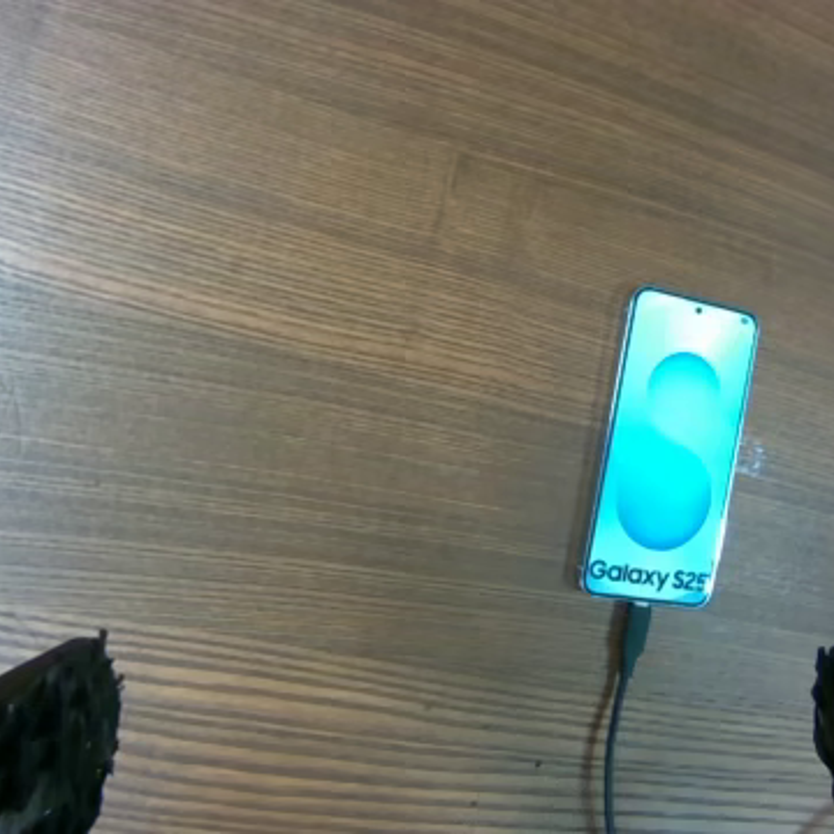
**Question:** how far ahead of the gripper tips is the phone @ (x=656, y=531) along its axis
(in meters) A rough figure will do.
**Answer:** around 0.23 metres

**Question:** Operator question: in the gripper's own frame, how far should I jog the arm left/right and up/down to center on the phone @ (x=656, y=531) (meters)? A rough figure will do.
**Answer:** 0.08 metres to the right; 0.13 metres down

